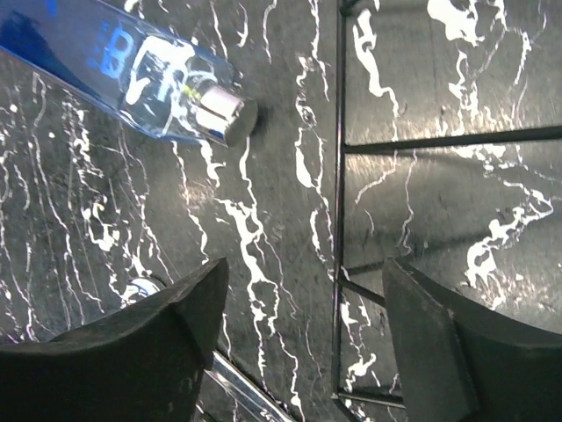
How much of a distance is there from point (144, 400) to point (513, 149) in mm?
220

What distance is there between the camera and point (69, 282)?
13.67 inches

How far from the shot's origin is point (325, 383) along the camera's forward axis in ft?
0.87

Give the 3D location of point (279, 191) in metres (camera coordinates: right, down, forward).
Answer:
(0.000, -0.014, 0.264)

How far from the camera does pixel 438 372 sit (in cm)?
8.4

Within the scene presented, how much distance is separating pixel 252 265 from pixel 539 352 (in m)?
0.24

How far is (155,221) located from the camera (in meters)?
0.31

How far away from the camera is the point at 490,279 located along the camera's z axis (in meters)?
0.22

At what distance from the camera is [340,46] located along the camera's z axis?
0.24 metres

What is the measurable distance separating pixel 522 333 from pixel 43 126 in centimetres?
38.0

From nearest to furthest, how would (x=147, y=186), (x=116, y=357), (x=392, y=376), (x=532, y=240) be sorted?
(x=116, y=357), (x=532, y=240), (x=392, y=376), (x=147, y=186)

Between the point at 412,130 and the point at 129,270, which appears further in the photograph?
the point at 129,270

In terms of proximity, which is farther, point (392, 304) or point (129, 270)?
point (129, 270)

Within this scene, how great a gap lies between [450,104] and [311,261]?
133 mm

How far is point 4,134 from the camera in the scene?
358 mm

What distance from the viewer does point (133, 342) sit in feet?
0.24

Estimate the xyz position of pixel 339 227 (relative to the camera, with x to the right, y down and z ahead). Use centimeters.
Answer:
(3.9, 1.1, 25.1)
